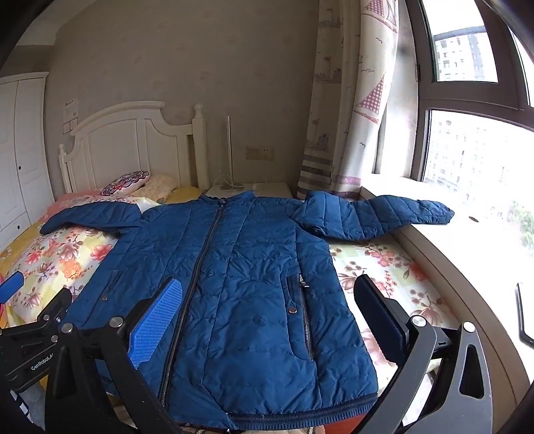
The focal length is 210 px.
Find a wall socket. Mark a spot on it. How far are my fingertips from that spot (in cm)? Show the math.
Where the fingertips would meet: pixel (270, 277), depth ≈ 12.9 cm
Wall socket: pixel (266, 154), depth ≈ 129.3 cm
Ahead = object depth − fingertip depth = 129.3 − 12.9 = 116.4 cm
Right of the fingertips ≈ -1.6 cm
Down from the fingertips ≈ -46.5 cm
Straight-line distance = √(ahead² + right² + down²) = √(116.4² + (-1.6)² + (-46.5)²) = 125.4 cm
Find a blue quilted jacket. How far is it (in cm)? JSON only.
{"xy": [264, 336], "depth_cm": 23.2}
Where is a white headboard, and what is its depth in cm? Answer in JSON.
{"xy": [126, 138], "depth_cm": 112.8}
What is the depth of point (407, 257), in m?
0.402
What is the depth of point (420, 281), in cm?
33.1
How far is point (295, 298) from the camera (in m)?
0.306
